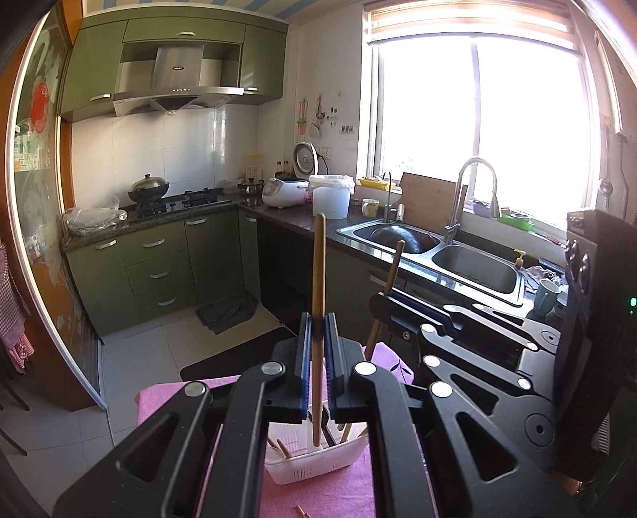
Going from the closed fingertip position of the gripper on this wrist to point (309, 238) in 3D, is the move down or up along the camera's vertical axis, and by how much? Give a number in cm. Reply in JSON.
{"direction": "up", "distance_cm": 14.0}

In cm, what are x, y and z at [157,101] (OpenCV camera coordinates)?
(-109.0, -109.5, 114.0)

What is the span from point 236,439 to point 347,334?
1.099 m

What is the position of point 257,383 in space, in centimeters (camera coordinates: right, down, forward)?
(-1.9, 4.0, 7.2)

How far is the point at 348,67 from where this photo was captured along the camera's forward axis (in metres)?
1.263

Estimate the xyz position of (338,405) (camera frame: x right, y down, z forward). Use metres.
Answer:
(0.007, 0.045, 0.067)

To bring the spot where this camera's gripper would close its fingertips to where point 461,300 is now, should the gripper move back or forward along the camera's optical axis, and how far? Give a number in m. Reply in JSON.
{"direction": "forward", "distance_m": 0.500}

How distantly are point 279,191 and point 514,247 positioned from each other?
1.308 metres

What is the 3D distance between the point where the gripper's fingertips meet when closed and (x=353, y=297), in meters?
0.890

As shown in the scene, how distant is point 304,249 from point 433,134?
0.997m

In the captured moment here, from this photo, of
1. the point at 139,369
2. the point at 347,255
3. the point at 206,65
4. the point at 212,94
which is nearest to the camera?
the point at 347,255

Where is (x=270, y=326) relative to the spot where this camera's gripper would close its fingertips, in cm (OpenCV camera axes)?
(-32.0, 42.5, 152.2)

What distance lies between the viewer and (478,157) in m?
0.768

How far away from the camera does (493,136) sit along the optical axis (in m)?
0.881

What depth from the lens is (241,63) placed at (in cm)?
133.6

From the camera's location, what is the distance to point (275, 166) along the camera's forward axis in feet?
6.347

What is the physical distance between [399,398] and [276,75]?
2.184 m

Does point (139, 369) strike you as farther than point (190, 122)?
No

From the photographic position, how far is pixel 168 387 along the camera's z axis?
39.5 cm

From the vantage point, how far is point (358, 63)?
47.03 inches

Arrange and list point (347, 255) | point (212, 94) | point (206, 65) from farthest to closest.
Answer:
point (206, 65) → point (212, 94) → point (347, 255)

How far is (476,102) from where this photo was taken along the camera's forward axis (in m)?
0.861

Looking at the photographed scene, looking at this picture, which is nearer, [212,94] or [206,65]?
[212,94]

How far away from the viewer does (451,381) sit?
7.5cm

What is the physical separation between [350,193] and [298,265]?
46.9cm

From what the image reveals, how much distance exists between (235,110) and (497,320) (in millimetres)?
2367

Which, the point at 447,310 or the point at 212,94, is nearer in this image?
the point at 447,310
